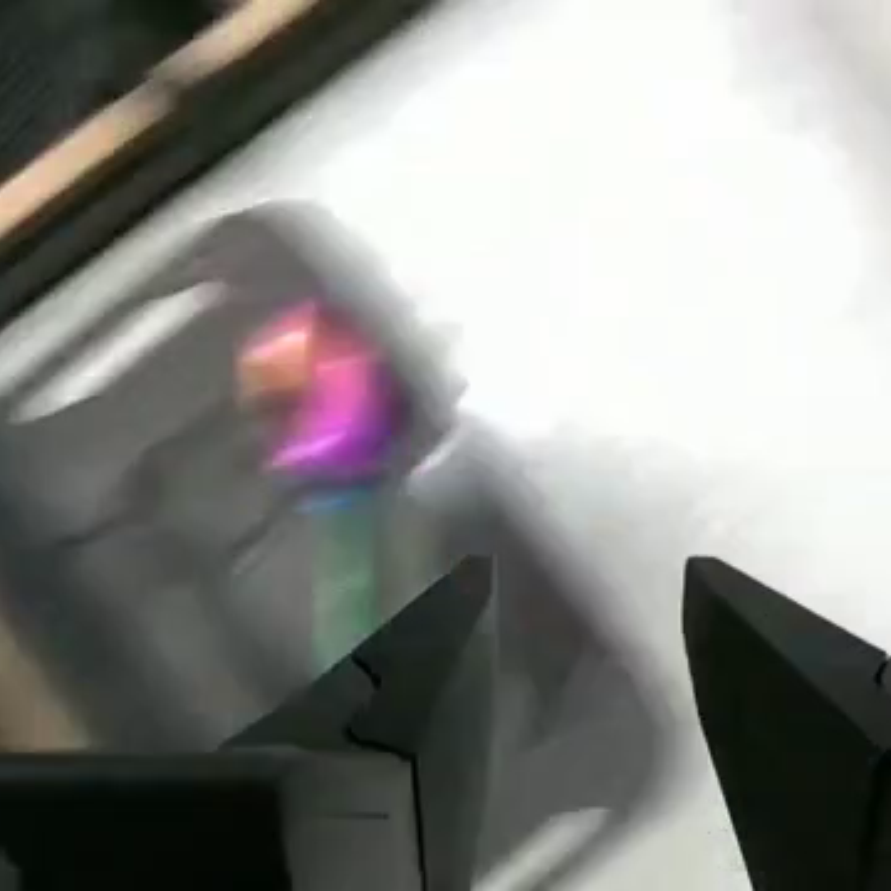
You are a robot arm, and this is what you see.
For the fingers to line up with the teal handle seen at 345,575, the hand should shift 77 mm to the left.
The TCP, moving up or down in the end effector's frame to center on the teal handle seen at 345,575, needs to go 95 mm down.
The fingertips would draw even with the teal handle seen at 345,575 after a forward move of 178 mm.
